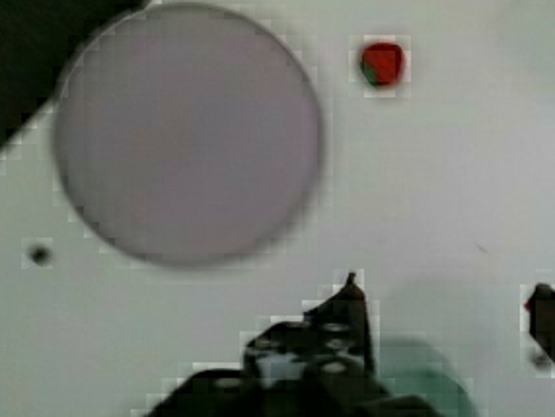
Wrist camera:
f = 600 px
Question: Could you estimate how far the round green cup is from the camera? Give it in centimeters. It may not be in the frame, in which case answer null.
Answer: Approx. 53.9 cm.

